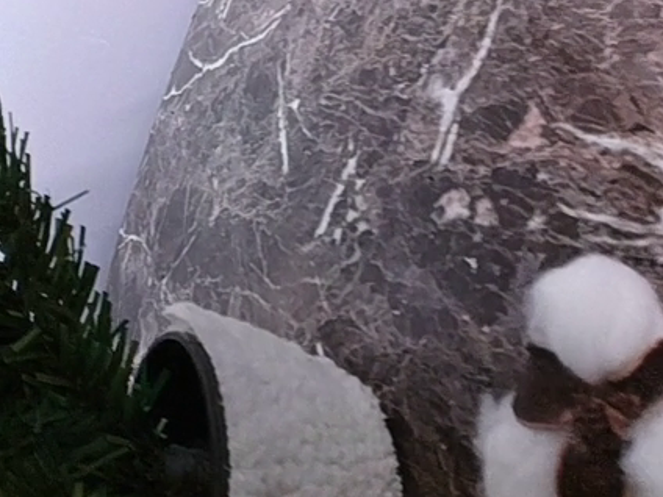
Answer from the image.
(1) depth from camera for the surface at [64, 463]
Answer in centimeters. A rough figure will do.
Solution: 11 centimeters
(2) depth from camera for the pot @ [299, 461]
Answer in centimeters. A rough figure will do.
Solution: 14 centimeters
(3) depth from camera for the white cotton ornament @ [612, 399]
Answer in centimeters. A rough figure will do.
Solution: 10 centimeters
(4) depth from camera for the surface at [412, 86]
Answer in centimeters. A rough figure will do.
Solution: 21 centimeters
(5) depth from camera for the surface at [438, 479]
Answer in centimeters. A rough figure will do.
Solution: 15 centimeters
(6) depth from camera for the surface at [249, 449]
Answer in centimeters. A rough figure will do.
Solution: 13 centimeters
